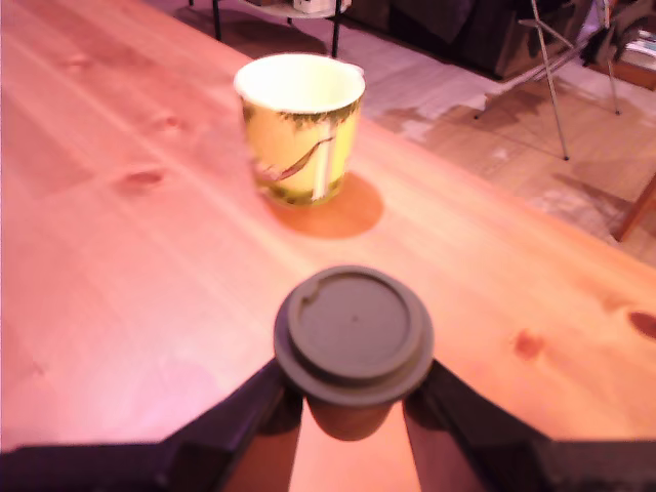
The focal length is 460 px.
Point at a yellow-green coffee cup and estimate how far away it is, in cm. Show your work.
Pixel: (301, 99)
Edges: (275, 198), (305, 54)
Span in pixels = sqrt((305 - 275)^2 + (198 - 54)^2) = 147 px
Physical span ≈ 10.4 cm
Depth = focal length * physical span / span in pixels = 460 * 10.4 / 147 = 32.5 cm
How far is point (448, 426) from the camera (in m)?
0.082
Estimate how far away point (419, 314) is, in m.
0.101
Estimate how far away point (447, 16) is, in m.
2.299
